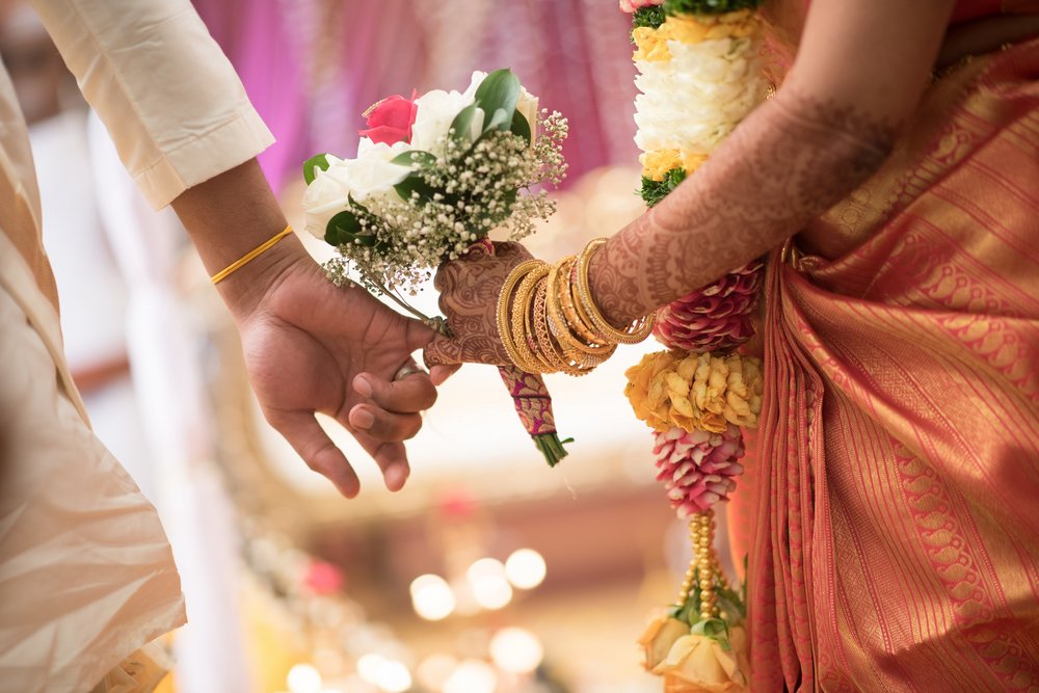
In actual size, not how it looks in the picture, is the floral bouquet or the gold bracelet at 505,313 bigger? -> floral bouquet
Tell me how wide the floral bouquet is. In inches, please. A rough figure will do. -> 6
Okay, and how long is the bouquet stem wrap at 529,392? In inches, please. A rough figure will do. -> 6
